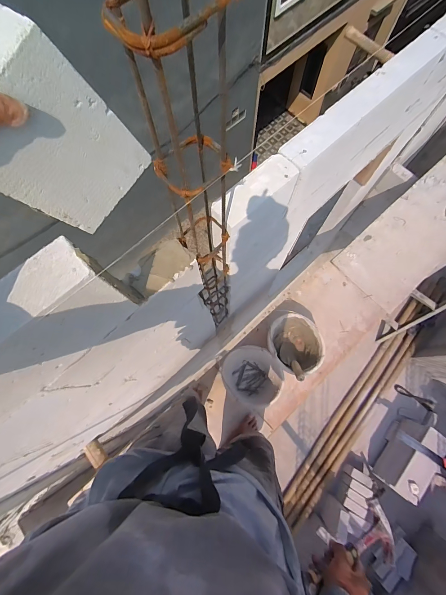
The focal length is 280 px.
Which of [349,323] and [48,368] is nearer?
[48,368]

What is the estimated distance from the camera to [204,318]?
104.0 centimetres

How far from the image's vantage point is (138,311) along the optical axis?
1.788ft

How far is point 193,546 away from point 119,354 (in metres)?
0.489

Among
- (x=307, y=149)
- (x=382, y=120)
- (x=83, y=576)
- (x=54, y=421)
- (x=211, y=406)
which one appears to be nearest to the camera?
(x=83, y=576)

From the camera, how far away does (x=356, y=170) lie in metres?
1.058

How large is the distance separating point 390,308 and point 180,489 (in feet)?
4.448

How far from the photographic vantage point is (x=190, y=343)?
1226 millimetres

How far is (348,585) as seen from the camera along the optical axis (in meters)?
0.462

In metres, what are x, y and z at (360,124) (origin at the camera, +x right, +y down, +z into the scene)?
(0.346, -0.437, 0.684)

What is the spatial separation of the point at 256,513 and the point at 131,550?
24.3cm

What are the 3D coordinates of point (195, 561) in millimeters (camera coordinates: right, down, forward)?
(-24, 224, 244)

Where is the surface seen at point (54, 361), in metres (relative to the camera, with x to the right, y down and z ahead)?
(-0.278, 0.104, 0.462)

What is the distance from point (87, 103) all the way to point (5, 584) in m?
0.404

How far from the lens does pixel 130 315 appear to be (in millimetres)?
530

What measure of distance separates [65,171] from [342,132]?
0.610 meters

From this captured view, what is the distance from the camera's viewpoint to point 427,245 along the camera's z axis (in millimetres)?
1461

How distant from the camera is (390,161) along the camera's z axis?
174.3 cm

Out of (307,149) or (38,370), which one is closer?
(38,370)

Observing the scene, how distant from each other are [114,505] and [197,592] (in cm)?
11.6

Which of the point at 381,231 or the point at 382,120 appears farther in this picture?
the point at 381,231

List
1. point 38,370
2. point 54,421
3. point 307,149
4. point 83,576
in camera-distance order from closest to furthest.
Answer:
1. point 83,576
2. point 38,370
3. point 307,149
4. point 54,421

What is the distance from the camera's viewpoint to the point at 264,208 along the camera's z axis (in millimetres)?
624
